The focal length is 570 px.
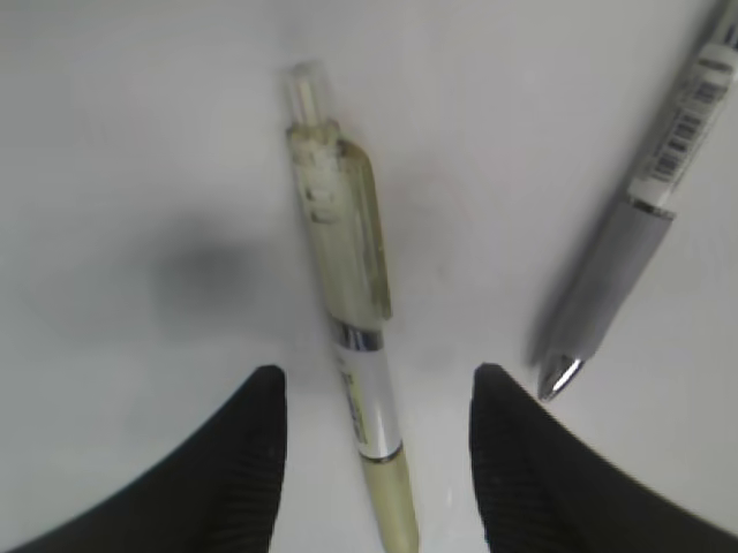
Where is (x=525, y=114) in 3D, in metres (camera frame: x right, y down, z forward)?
(0.032, -0.030, 0.119)

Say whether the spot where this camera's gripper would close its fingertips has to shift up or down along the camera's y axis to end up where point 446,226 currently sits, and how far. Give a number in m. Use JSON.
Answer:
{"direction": "up", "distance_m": 0.039}

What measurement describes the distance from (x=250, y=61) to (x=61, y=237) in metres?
0.054

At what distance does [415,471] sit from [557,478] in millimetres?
86

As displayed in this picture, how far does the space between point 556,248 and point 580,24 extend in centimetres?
4.8

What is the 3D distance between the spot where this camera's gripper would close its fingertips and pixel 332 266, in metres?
0.032

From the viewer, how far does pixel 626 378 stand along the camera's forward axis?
5.98 inches

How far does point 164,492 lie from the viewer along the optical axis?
0.242 feet

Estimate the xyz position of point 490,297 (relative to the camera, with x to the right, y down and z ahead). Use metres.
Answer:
(0.029, 0.009, 0.136)

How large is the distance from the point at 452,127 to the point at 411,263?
32 mm

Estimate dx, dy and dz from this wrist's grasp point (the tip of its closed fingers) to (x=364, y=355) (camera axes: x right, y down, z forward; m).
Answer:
(-0.003, -0.010, 0.009)

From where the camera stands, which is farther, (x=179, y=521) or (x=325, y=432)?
(x=325, y=432)

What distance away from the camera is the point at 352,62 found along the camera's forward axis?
0.363 ft

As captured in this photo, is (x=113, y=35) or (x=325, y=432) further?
(x=325, y=432)

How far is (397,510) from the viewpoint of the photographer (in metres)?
0.152

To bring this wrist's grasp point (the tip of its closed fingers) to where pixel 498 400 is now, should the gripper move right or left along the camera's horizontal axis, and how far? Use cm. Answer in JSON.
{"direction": "right", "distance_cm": 2.0}

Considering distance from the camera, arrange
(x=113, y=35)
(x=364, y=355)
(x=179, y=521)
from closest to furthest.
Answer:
(x=179, y=521)
(x=113, y=35)
(x=364, y=355)

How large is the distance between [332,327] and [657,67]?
0.088 metres

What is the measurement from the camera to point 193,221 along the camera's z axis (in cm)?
12.0

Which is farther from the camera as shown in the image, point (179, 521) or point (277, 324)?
point (277, 324)

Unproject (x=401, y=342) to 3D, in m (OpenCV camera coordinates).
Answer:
(0.008, 0.021, 0.138)

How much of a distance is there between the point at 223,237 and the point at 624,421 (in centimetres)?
11.9

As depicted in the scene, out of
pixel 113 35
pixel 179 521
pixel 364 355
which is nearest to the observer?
pixel 179 521

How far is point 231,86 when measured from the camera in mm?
110

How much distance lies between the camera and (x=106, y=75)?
0.351 ft

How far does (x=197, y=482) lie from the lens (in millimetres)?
76

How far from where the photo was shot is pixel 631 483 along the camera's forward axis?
7.7cm
